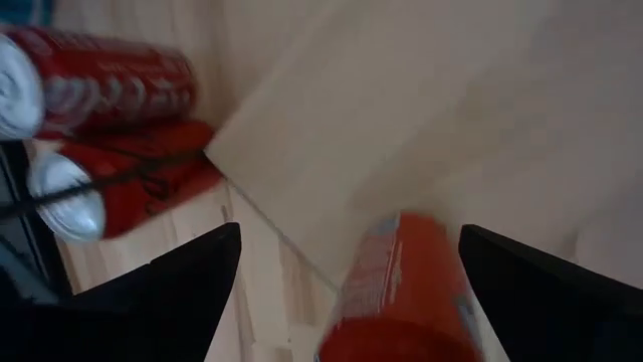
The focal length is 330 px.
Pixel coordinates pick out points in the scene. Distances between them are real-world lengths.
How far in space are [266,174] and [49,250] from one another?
0.33 m

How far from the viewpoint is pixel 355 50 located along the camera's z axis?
18.9 cm

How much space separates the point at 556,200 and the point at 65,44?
0.936 feet

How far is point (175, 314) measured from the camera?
0.07 metres

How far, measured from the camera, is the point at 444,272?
0.15m

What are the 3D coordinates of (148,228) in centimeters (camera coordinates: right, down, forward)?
(-18.0, 4.6, 33.3)

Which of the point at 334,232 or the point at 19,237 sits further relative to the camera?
the point at 19,237

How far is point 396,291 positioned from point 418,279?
1.4 cm

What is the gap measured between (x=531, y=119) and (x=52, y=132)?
0.26 meters

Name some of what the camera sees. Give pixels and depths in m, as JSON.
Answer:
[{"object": "can", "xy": [403, 292], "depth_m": 0.127}]

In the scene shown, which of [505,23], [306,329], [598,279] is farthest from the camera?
[306,329]

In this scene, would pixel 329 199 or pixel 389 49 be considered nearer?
pixel 389 49

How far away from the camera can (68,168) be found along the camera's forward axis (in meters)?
0.17

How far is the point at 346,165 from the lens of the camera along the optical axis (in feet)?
0.68

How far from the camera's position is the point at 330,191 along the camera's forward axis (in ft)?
0.71

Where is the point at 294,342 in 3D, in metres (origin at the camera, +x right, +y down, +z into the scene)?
(-0.028, 0.156, 0.320)

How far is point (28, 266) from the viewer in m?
0.38

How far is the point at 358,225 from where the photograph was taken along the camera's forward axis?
217 mm
